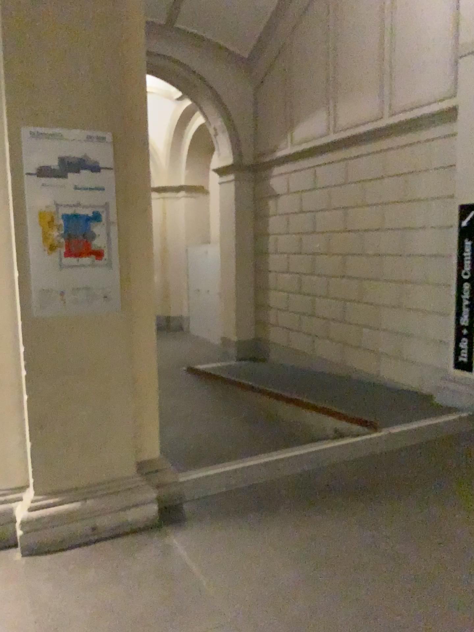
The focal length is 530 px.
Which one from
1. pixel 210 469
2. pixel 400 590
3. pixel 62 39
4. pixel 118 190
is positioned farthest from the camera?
pixel 210 469

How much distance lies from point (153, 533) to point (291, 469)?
109 cm

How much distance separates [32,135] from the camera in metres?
2.50

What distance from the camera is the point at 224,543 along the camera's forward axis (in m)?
2.71

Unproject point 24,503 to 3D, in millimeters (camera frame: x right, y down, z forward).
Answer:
(-1077, 957, 2684)

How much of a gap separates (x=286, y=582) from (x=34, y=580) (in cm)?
115

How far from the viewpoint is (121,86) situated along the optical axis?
280 centimetres

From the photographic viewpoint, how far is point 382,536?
2.75 m

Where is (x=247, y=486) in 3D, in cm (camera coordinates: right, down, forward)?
(6, 107, 330)

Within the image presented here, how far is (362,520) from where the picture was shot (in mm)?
2898

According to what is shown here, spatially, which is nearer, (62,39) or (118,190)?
(62,39)

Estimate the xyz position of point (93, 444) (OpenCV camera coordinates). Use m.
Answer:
(-0.77, 0.70, 2.84)

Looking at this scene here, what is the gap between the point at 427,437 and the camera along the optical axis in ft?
13.2

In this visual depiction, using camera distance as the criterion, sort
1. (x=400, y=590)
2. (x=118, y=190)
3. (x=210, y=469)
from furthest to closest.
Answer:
1. (x=210, y=469)
2. (x=118, y=190)
3. (x=400, y=590)

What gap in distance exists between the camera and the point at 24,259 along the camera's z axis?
2559 millimetres

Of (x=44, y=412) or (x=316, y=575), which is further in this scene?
(x=44, y=412)

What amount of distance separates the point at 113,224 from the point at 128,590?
1748 millimetres

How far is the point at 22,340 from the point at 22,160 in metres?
0.86

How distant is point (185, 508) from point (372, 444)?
5.13 feet

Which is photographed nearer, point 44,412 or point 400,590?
point 400,590

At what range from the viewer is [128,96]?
2.84 m

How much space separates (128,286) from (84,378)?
55 centimetres

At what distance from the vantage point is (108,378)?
284 cm
